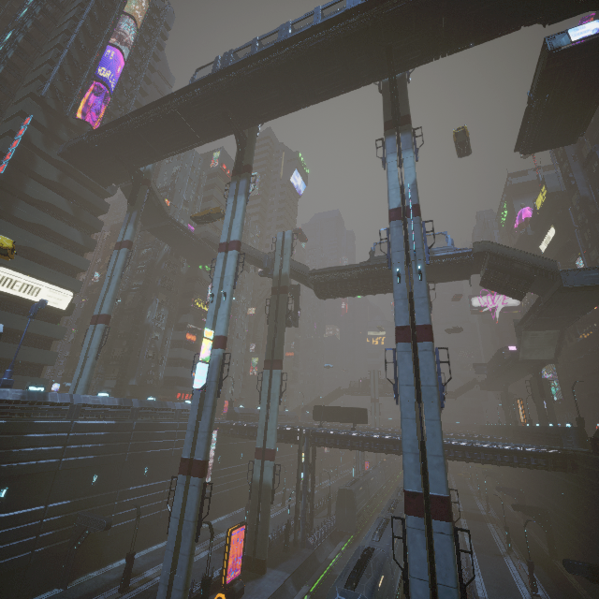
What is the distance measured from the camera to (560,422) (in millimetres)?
58281

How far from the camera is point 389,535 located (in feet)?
93.1

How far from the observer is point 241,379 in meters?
69.5

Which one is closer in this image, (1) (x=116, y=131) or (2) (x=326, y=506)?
(1) (x=116, y=131)

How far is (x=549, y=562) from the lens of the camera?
1302 inches

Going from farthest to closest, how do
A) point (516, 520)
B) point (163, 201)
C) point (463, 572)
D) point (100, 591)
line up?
1. point (516, 520)
2. point (163, 201)
3. point (463, 572)
4. point (100, 591)

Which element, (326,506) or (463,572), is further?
(326,506)

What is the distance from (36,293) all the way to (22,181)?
41.1ft

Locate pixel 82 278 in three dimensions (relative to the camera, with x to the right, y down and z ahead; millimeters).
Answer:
(-41982, -4080, 58031)

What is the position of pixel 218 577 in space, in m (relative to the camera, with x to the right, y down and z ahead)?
(-6.66, 22.91, 24.64)

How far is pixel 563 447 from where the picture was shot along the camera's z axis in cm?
2959

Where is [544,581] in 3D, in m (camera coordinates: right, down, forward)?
(23.62, 27.24, 28.91)

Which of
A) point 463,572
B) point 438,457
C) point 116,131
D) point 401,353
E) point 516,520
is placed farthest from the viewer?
point 516,520

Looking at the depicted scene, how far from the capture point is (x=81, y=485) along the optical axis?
83.7 feet

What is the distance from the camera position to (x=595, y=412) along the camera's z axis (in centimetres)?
4606

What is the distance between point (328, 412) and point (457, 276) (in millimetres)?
24471

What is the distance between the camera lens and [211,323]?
25141 millimetres

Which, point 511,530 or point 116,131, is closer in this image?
point 116,131

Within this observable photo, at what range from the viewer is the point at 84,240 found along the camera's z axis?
3866 centimetres

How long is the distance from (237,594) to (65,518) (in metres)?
15.0

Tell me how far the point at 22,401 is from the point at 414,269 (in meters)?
30.3

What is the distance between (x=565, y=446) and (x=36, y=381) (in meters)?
56.1

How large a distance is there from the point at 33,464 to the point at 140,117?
32.9 m
